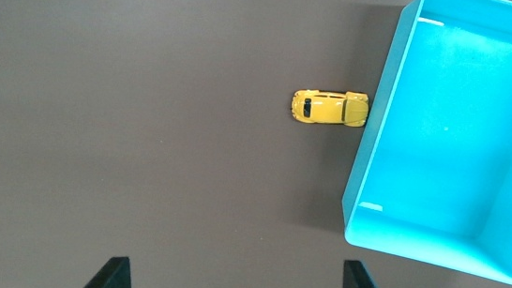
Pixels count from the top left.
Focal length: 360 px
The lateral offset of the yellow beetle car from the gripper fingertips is 8.1 cm right.
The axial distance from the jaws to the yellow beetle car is 34.4 cm.
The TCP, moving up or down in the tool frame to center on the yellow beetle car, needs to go 6.0 cm up.
